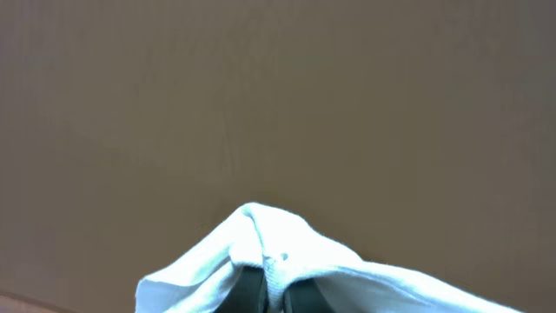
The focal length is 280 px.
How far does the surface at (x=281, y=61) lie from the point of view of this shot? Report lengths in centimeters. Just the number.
16.5
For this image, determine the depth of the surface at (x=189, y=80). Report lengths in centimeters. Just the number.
17.7
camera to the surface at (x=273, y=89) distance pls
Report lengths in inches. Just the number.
6.7
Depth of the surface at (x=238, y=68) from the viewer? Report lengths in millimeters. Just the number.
170
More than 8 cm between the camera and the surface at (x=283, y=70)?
yes
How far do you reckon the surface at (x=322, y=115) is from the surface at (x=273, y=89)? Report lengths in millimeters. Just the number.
34
